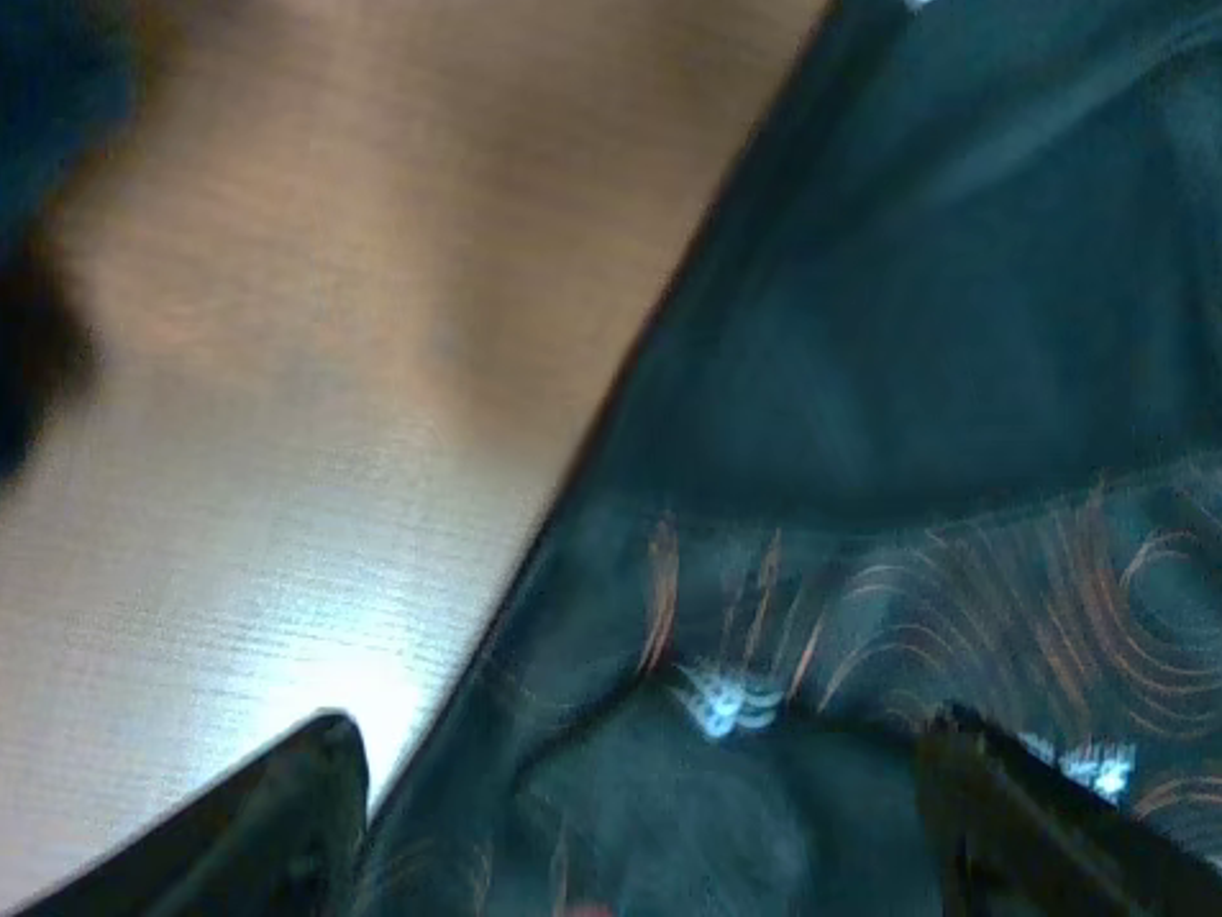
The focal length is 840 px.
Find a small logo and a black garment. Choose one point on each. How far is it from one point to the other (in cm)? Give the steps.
Small logo: pixel (731, 700), depth ≈ 22.1 cm
Black garment: pixel (1005, 470), depth ≈ 23.0 cm
Gap across the image ≈ 9.8 cm
Depth gap = 23.0 - 22.1 = 0.9 cm
Straight-line distance = sqrt(gap across the image^2 + depth gap^2) = sqrt(9.8^2 + 0.9^2) = 9.8 cm
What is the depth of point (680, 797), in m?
0.22
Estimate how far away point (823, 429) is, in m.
0.22
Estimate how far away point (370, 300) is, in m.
0.20
